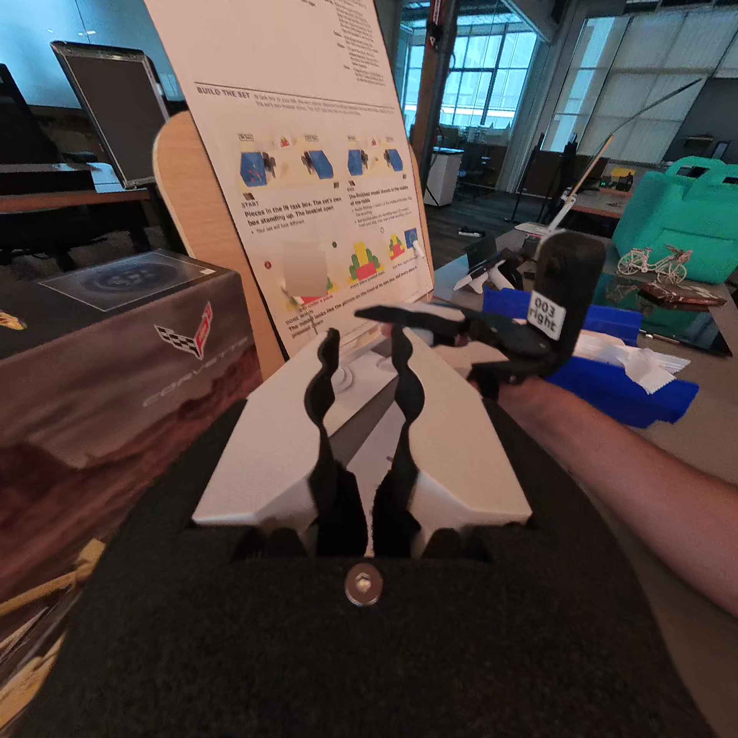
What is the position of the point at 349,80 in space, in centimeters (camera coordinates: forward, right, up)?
(33.1, -2.1, 30.8)

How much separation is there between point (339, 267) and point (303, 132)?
0.125m

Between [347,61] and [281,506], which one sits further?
[347,61]

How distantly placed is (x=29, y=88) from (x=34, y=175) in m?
2.414

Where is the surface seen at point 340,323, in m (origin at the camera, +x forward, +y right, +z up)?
(0.343, -0.032, 0.051)

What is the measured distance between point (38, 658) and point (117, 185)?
5.096 feet

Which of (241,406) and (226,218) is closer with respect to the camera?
(241,406)

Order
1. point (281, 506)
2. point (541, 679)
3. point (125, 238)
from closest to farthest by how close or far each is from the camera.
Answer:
point (541, 679), point (281, 506), point (125, 238)

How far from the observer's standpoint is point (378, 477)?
373 mm

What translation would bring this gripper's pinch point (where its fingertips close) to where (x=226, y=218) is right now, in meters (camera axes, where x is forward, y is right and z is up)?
(0.095, -0.114, 0.106)

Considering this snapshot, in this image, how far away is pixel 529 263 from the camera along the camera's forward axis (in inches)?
42.36

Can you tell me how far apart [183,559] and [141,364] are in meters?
0.122

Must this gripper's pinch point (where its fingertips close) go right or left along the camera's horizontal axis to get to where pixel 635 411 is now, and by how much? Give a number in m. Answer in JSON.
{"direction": "right", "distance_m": 0.394}

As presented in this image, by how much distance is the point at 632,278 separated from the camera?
40.09 inches

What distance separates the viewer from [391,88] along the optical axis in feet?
1.249

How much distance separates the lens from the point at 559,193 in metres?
3.312

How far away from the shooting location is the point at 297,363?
0.110 meters

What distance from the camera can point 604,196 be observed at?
2.767 meters

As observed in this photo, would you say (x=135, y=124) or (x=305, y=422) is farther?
(x=135, y=124)

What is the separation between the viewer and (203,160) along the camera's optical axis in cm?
23.1

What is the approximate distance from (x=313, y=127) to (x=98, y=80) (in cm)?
103.4

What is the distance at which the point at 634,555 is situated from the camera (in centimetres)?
33.4

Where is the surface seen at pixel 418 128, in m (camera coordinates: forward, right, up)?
(3.689, 0.588, 2.869)

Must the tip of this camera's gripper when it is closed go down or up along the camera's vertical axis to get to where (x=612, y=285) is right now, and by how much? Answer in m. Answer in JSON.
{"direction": "up", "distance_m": 0.242}

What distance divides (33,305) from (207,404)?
0.287 ft

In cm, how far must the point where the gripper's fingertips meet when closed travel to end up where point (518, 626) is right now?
12.1

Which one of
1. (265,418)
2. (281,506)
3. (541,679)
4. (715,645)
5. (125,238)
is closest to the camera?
(541,679)
